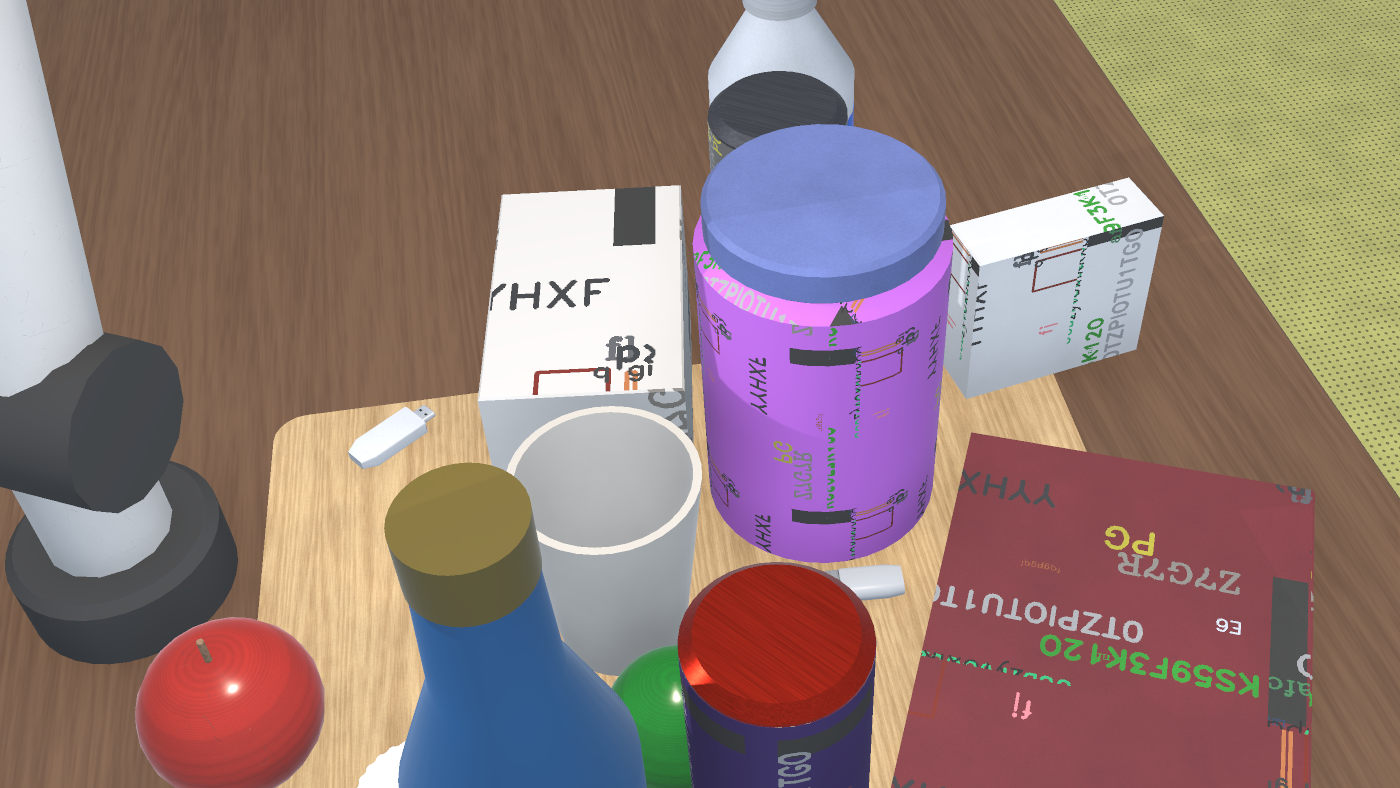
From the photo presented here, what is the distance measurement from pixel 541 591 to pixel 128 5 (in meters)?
0.721

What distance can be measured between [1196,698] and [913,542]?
122mm

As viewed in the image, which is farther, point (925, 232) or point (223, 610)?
point (223, 610)

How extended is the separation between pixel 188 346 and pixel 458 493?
0.426 meters

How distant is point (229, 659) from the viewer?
502 mm

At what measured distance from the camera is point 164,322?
70.9 centimetres

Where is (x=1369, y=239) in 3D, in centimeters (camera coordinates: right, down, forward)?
(89.7, -20.7, 204.2)

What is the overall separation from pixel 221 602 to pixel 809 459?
23.4 cm

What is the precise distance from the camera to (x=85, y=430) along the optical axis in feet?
1.635

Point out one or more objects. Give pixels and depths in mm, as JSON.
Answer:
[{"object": "jar", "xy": [822, 338], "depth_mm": 499}, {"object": "box", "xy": [586, 311], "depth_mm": 586}]

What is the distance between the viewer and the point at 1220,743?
0.510 m

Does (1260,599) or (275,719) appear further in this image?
(1260,599)

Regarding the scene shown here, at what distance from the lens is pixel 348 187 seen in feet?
2.545

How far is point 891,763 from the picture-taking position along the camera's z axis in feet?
1.726

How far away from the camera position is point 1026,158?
76.4 cm

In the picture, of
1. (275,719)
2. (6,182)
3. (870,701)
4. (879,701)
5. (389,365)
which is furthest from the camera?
(389,365)

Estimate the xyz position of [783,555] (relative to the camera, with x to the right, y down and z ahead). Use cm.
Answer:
(3.2, 6.2, 58.3)

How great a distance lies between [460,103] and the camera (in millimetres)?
824
